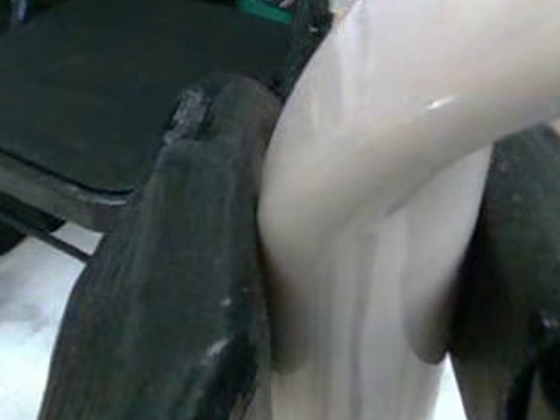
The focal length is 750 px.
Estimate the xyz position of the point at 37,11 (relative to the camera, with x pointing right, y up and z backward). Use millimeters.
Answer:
(-311, 253, -919)

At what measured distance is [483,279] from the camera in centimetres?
7.1

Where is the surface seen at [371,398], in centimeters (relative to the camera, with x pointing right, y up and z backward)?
(1.0, -2.0, -8.3)

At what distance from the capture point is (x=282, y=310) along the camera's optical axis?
7.2 cm

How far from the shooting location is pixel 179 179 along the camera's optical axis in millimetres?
66

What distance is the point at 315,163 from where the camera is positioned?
0.211 feet

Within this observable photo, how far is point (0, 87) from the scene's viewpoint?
31.66 inches

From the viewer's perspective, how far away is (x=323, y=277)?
68mm

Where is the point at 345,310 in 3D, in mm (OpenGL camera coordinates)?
(6, -9, -70)

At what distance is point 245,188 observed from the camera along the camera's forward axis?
6.8 centimetres

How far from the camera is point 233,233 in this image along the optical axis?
0.204 feet

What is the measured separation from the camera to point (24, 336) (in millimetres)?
1065

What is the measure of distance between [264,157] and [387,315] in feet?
0.062
